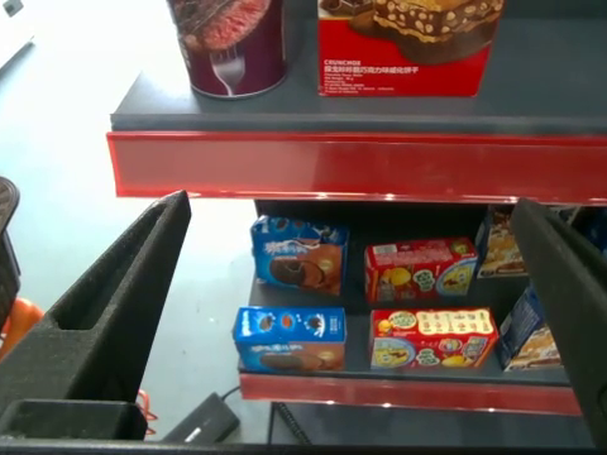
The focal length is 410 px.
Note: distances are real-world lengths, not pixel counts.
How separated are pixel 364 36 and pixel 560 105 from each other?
0.404 feet

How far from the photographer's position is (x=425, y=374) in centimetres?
52.8

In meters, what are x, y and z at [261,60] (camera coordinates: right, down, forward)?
(-0.025, -0.100, 0.248)

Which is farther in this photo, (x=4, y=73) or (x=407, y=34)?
(x=4, y=73)

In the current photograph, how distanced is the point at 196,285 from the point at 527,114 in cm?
126.7

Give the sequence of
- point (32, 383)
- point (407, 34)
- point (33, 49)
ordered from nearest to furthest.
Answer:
point (32, 383) → point (407, 34) → point (33, 49)

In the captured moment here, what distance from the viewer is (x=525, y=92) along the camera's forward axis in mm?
247

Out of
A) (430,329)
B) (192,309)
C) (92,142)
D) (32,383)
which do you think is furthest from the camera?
(92,142)

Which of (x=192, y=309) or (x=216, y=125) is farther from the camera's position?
(x=192, y=309)

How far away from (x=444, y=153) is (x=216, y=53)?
14.3 centimetres

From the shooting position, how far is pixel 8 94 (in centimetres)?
229.8

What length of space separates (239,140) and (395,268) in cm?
37.8

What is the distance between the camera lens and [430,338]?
0.489m

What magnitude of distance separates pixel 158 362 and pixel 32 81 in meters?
2.016

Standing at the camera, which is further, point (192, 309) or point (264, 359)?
point (192, 309)

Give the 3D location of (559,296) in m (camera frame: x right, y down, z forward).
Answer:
(0.064, 0.017, 0.101)

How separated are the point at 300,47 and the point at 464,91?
11.9 cm

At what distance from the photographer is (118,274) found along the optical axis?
0.311 feet

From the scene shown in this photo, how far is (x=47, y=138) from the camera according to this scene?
6.680 ft

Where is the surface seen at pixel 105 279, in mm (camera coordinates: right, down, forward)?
(-44, 12, 92)

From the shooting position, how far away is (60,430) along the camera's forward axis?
0.062 metres

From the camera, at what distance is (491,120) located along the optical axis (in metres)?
0.231

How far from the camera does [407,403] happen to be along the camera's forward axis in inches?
21.87
